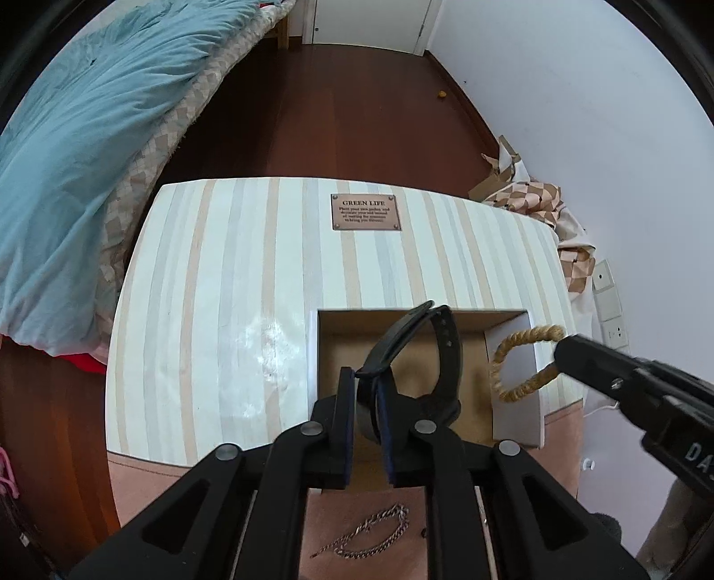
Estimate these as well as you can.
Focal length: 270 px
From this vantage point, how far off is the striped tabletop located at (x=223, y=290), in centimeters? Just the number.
23.9
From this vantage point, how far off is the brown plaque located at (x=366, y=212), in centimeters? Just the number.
29.0
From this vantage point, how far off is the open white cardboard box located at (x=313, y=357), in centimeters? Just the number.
16.9
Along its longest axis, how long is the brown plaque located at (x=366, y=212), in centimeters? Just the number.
7.5
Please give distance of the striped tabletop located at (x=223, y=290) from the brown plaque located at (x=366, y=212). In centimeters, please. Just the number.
17.1
